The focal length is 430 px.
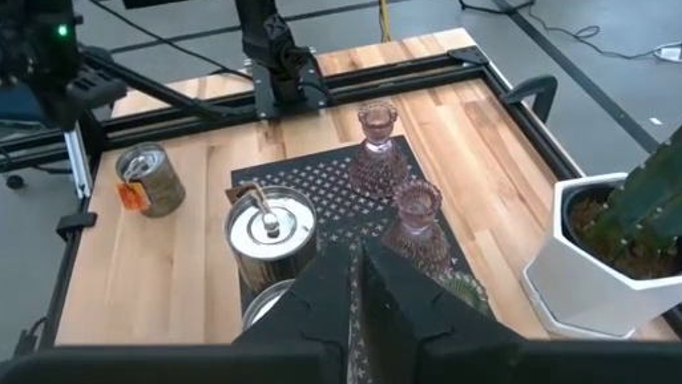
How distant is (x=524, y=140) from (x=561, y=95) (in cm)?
162.6

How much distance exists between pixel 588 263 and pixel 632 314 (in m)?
0.073

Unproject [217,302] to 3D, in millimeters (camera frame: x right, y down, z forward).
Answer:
(-162, 144, 557)

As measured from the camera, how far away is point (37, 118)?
5.303 feet

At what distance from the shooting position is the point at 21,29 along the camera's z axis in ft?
1.286

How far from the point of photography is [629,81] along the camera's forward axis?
7.000 ft

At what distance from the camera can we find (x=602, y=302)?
0.428 m

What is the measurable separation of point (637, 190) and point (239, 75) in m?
0.726

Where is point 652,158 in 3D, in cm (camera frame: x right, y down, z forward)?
(25.3, -2.7, 36.5)

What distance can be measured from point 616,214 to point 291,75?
52.7 centimetres

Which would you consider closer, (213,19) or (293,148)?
(293,148)

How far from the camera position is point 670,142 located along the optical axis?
13.58 inches

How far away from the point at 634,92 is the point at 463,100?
1.753 metres

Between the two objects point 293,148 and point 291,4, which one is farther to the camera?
point 291,4

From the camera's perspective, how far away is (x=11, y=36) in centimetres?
38.8

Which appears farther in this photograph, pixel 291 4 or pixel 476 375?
pixel 291 4

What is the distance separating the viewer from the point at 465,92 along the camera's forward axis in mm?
802

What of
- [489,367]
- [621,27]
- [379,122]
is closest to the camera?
[489,367]

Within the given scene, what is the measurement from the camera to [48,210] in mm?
1829

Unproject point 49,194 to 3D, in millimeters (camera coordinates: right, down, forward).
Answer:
(-1342, 13, 1891)

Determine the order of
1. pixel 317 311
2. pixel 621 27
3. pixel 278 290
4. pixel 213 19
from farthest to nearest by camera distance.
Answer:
pixel 213 19 → pixel 621 27 → pixel 278 290 → pixel 317 311

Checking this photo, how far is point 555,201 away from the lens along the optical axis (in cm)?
46.0

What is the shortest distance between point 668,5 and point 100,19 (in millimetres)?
3590
